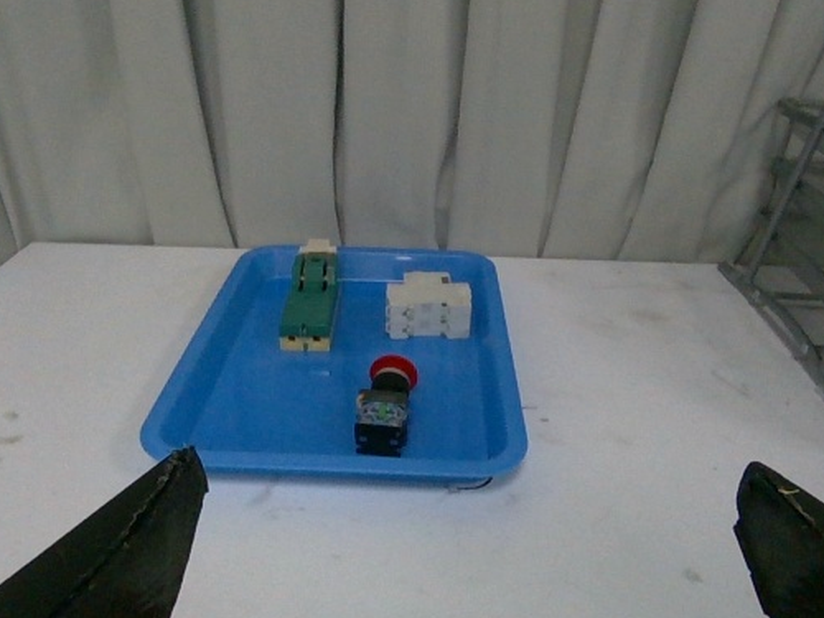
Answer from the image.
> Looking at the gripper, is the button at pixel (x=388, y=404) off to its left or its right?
left
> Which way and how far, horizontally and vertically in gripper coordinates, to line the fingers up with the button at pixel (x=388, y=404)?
17 mm to the left, then 217 mm down
